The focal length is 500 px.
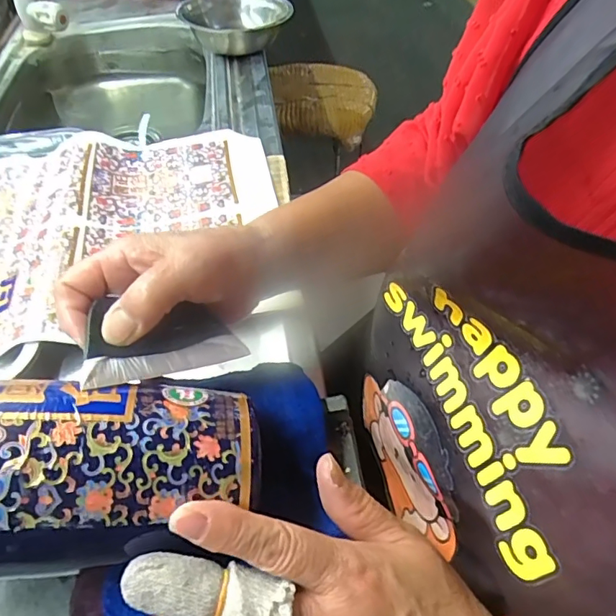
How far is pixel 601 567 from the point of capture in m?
0.183

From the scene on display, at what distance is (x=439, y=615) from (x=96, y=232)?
400 millimetres

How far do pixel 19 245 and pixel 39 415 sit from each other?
0.313m

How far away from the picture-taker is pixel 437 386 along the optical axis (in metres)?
0.258

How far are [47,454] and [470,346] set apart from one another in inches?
7.57

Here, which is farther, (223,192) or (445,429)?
(223,192)

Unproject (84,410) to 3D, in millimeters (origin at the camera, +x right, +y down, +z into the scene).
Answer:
(-97, 44, 213)

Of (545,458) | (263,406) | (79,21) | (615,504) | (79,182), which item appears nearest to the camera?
(615,504)

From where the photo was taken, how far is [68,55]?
2.824 feet

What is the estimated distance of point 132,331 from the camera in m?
0.242

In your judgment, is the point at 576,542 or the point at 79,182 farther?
the point at 79,182

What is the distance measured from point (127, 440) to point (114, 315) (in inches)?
2.52

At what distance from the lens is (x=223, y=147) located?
21.71 inches

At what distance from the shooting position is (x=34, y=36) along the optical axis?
2.660 feet

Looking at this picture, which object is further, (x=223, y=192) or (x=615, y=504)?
(x=223, y=192)

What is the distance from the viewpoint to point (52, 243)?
430 mm

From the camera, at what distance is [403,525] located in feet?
0.803

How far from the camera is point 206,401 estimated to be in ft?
0.778

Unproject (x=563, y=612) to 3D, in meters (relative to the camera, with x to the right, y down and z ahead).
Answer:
(0.098, 0.117, 0.197)

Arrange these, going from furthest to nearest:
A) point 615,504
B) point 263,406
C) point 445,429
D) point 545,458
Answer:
point 263,406 → point 445,429 → point 545,458 → point 615,504

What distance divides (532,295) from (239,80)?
1.956 ft

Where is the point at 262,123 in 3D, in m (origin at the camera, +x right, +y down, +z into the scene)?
(-0.055, -0.221, 0.590)

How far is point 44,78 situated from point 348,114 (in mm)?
607
